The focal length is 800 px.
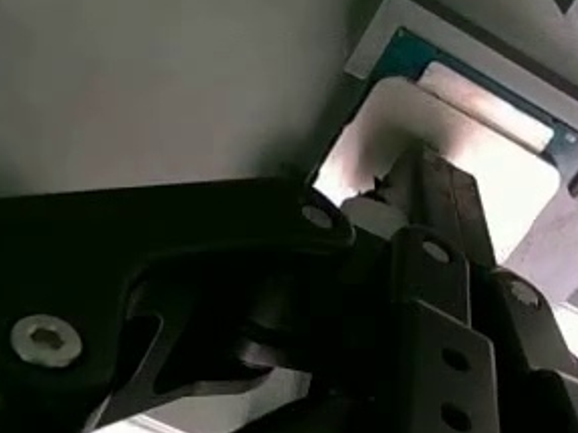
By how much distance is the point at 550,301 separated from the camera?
0.612 ft

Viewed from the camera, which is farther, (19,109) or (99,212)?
(19,109)

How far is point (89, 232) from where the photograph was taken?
0.095 meters

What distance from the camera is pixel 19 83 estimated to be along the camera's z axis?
176mm

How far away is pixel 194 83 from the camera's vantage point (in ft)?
0.560

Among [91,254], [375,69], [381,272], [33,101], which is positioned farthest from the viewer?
[33,101]

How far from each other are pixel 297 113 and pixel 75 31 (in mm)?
48

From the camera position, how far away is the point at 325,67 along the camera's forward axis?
0.542 ft

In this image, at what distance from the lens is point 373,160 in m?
0.158

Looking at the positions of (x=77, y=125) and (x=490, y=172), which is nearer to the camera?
(x=490, y=172)

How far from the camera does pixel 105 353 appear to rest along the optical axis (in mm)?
79

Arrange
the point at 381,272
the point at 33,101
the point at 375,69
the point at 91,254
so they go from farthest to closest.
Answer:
1. the point at 33,101
2. the point at 375,69
3. the point at 381,272
4. the point at 91,254

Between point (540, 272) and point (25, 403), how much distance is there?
0.137m

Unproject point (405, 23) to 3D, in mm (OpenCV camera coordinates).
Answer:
(22, -35, 146)

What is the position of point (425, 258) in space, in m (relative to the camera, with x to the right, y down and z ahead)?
(0.021, 0.006, 0.120)

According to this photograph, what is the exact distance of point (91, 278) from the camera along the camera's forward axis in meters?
0.088

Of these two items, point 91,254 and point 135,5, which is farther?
point 135,5

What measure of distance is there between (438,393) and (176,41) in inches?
4.15

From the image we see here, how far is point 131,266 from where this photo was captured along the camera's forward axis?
9.2 cm

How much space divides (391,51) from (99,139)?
0.227 feet

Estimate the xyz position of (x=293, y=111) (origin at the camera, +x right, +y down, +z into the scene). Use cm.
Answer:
(0.1, -2.2, 17.1)

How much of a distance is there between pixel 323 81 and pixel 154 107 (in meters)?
0.037
